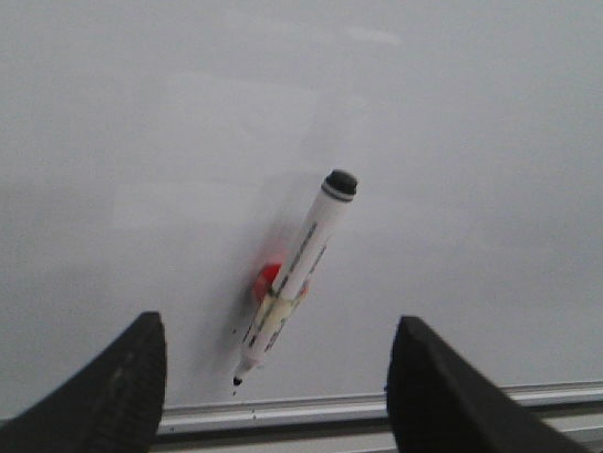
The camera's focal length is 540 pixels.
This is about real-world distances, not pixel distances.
Measure the straight-line distance from the spot at pixel (219, 95) to the spot at pixel (544, 373). 31.9 centimetres
Measure the straight-line distance from the spot at pixel (118, 246) to the spot at pixel (108, 171). 3.9 centimetres
Measure the straight-line distance from the spot at pixel (164, 280) to the spot at pixel (530, 249). 20.7 centimetres
State how much farther from the camera the spot at pixel (544, 373) is than the spot at pixel (164, 280). 14.1 centimetres
How far away does the spot at pixel (108, 171) sit from the point where this was shot? 22.1 centimetres
Is the gap between the camera and the spot at pixel (219, 95) smaller than 36 centimetres? (Y/N) Y
Estimate depth: the spot at pixel (118, 246). 24.4 centimetres
